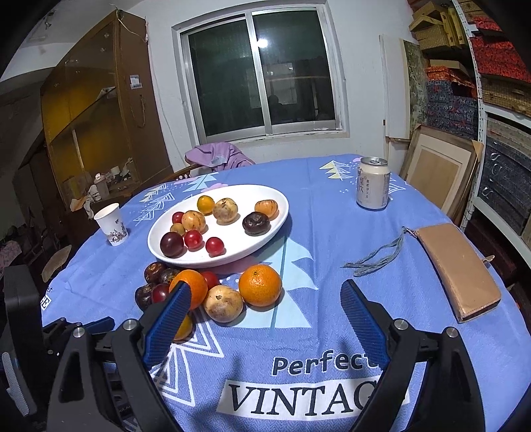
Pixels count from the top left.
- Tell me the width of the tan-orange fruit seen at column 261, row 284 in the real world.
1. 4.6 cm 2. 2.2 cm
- 1
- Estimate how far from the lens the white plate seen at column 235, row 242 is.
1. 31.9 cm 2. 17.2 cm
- 1
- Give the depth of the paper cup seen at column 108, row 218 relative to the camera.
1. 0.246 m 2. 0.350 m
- 2
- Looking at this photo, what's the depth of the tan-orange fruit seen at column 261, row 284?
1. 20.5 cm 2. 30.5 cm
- 1
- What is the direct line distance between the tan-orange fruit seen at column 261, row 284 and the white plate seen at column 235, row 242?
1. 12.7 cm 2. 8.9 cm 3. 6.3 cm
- 1
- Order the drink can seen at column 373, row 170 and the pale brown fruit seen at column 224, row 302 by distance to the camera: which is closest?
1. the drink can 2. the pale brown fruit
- 2
